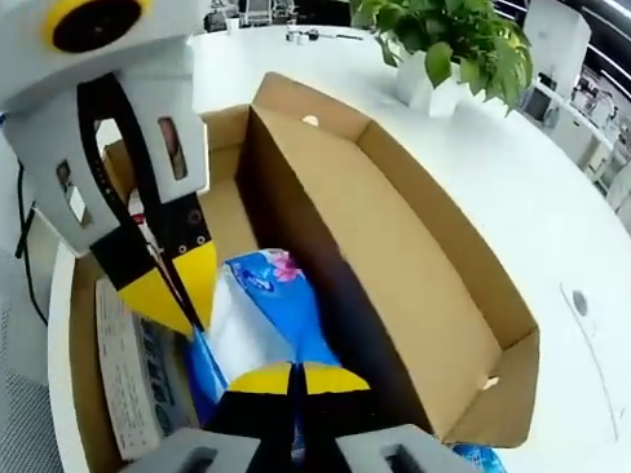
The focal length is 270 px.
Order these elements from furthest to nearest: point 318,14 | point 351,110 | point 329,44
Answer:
point 318,14 → point 329,44 → point 351,110

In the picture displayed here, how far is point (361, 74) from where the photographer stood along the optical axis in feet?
1.96

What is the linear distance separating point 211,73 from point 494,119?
2.414 feet

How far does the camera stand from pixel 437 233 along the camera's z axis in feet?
0.80

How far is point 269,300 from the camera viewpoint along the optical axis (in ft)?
0.48

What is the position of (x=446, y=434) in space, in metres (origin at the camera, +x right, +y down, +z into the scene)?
(0.060, 0.087, 0.086)

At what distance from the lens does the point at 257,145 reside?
0.23m

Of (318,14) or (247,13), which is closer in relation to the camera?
(318,14)

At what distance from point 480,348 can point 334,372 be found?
130mm

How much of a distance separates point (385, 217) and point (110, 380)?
0.719 ft

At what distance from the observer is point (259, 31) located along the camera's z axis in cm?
100.2

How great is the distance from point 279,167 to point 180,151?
0.10 meters

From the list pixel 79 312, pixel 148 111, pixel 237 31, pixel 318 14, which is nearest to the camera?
pixel 148 111

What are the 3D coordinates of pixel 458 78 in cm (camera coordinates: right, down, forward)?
(24.1, -26.2, 35.1)

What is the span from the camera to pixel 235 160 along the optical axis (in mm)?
277

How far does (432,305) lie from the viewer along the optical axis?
15.5cm

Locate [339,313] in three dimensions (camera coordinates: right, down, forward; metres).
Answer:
(0.014, 0.043, 0.147)

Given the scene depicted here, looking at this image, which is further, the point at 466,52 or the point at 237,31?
the point at 237,31

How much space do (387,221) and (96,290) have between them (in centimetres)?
21.5

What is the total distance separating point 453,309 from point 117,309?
221 mm

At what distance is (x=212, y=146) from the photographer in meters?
0.25

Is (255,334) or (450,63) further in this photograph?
(450,63)

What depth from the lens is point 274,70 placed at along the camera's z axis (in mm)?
570
